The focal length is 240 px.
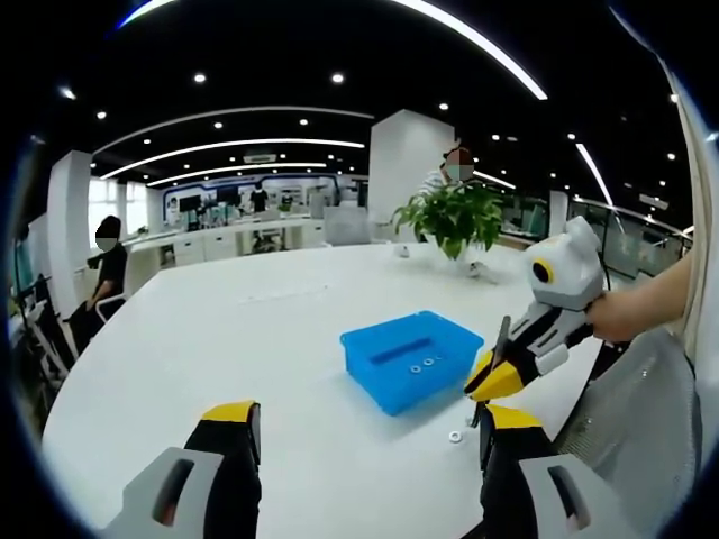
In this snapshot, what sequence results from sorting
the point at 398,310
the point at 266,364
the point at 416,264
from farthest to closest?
the point at 416,264 → the point at 398,310 → the point at 266,364

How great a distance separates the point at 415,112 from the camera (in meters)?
2.630

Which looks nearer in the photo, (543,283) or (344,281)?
(543,283)

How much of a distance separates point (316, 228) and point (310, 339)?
241.3cm

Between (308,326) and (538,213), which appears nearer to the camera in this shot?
(308,326)

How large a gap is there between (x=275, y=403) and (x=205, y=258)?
8.515ft

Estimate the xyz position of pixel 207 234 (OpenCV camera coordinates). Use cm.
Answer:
(-183.4, -64.3, 209.1)

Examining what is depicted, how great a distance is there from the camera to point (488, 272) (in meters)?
0.838

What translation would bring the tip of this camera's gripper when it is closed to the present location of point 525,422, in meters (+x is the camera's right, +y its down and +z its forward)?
(0.059, -0.005, -0.044)

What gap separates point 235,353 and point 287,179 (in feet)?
17.774

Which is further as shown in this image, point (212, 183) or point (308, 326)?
point (212, 183)

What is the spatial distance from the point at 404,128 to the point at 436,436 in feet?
11.304

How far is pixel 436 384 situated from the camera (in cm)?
27.2

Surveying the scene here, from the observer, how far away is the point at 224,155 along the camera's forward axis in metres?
4.060

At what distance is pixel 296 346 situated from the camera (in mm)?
373

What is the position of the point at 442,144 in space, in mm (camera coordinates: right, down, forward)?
(1024, -2207, 2927)

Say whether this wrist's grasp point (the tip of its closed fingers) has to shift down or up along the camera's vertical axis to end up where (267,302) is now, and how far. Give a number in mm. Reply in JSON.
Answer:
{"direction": "up", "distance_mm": 34}

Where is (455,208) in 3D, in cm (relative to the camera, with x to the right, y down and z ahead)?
(26.2, -26.8, 69.0)

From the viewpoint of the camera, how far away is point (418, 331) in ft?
1.277

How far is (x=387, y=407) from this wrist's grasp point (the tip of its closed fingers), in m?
0.147

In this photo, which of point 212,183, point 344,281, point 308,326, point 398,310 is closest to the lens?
point 308,326

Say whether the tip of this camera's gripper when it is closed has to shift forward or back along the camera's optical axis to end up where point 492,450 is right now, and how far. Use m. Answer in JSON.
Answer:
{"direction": "back", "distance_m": 0.052}

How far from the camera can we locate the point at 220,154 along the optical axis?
399.2 centimetres

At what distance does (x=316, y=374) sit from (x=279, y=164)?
569.6cm

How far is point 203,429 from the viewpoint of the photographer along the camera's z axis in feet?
0.211

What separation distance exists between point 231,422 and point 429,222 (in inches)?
31.02

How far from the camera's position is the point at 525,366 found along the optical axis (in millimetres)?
171
